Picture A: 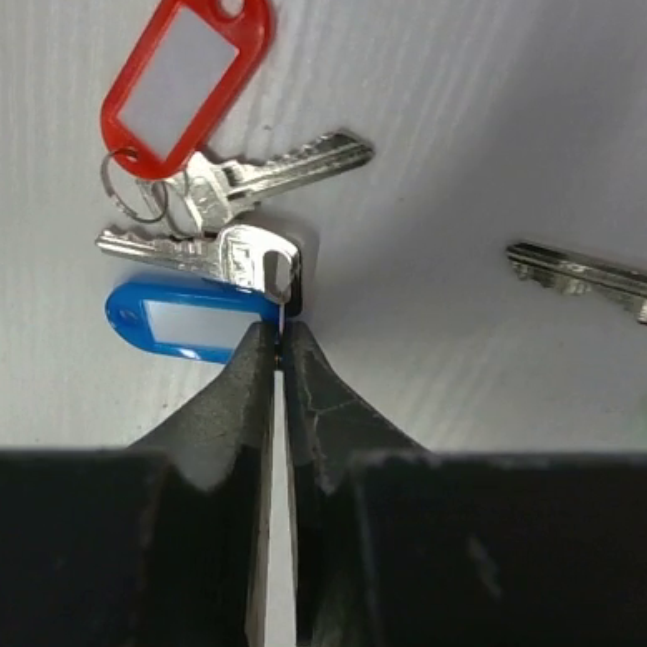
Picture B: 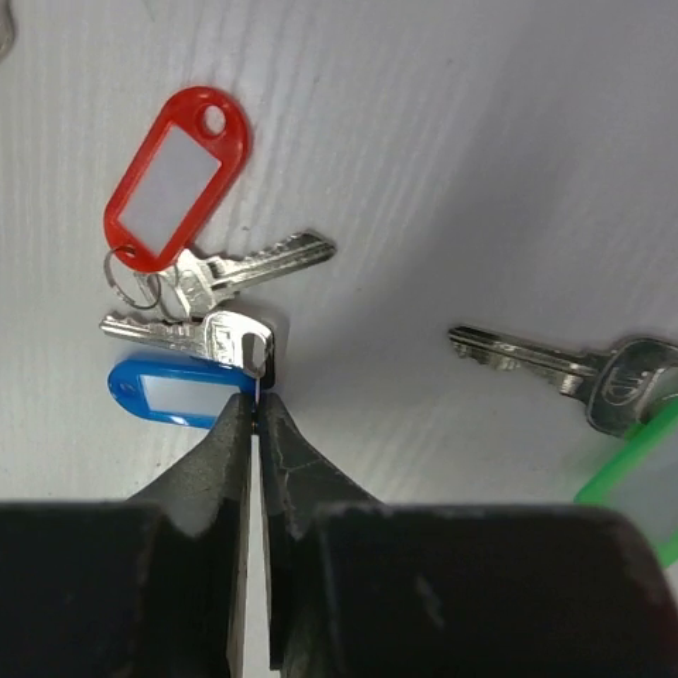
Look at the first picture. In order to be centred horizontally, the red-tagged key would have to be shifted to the right.
